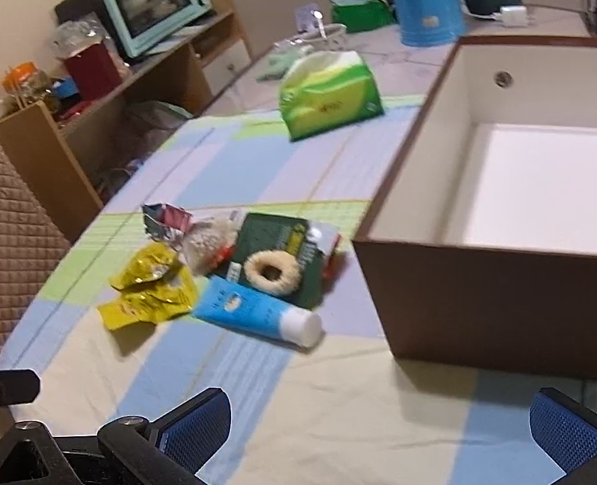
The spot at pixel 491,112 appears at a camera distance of 52 cm.
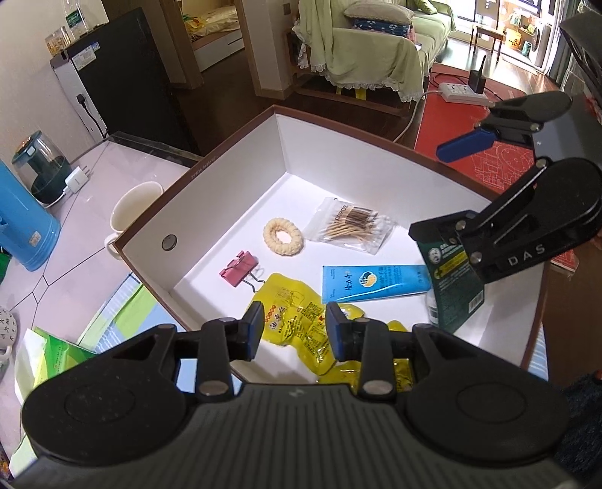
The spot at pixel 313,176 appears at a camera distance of 37 cm.
